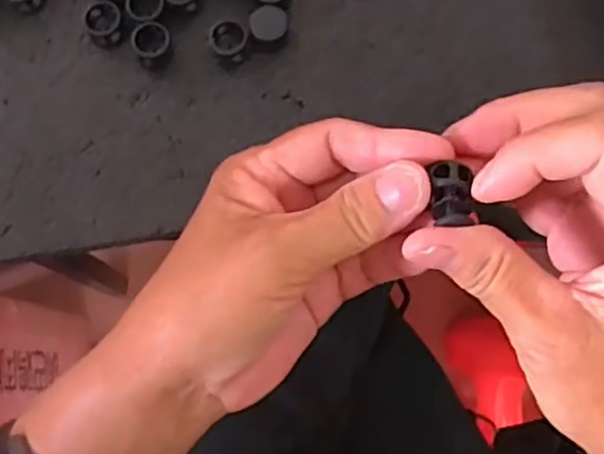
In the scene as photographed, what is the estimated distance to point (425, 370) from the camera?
47.1 centimetres

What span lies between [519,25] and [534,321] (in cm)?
14.4

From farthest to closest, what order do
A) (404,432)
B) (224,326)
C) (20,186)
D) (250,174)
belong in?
(404,432) → (20,186) → (250,174) → (224,326)

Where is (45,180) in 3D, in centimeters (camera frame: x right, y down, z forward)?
(-11.0, -2.0, 29.7)

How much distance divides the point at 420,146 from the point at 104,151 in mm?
142

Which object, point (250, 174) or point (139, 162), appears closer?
point (250, 174)

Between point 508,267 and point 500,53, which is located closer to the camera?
point 508,267

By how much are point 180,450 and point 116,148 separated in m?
0.131

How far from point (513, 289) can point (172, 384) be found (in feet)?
0.377

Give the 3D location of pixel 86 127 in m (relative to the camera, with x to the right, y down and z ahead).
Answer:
(-0.095, -0.043, 0.304)

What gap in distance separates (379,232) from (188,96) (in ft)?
0.404

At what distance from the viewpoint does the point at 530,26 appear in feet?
1.008

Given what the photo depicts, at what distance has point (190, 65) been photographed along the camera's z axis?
31.2cm

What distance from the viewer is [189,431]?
0.248 meters

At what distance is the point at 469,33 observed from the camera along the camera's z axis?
30.6 cm

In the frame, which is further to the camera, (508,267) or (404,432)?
(404,432)

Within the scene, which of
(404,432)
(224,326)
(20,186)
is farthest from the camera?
(404,432)

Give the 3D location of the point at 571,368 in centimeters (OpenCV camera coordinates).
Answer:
(8.2, 4.4, 21.8)

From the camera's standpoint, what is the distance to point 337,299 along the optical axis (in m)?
0.278

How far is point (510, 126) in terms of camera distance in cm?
22.8

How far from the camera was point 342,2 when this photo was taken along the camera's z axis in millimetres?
316

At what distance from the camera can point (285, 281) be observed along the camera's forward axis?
0.226 metres

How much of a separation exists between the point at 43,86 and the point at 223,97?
81mm
